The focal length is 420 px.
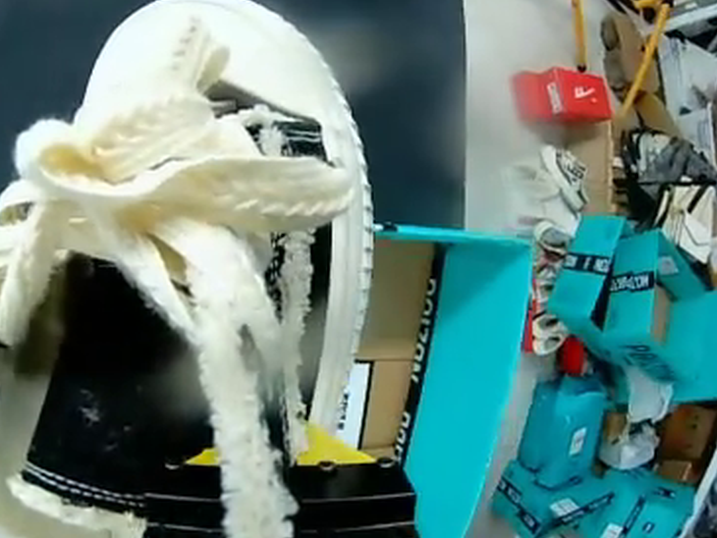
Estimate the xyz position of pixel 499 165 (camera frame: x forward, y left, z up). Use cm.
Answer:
(133.2, -49.2, 34.7)

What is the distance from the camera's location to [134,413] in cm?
9.6

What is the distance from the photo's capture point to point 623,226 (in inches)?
42.84

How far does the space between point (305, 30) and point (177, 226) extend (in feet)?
1.316

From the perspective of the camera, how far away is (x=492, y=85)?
4.258ft

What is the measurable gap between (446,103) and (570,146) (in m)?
1.248

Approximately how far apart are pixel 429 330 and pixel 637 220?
139.0cm

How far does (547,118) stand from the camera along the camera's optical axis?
4.212 feet

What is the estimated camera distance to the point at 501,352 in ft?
1.102

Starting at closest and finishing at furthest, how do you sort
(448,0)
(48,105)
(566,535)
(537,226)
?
1. (48,105)
2. (448,0)
3. (537,226)
4. (566,535)

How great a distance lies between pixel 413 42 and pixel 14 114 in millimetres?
453

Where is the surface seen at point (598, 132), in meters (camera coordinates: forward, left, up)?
(1.407, -0.991, 0.538)

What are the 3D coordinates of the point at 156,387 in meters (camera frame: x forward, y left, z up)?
(0.098, 0.053, -0.032)

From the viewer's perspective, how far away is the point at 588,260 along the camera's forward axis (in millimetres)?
1148

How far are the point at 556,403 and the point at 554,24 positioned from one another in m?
1.489

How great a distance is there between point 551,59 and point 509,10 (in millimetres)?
248

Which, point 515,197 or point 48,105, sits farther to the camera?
point 515,197

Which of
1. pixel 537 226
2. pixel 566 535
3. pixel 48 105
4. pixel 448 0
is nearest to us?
pixel 48 105

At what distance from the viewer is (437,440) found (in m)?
0.399

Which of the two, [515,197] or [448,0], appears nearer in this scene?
[448,0]

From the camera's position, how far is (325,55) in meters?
0.399

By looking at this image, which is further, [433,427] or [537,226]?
[537,226]

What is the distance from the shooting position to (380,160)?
429 mm
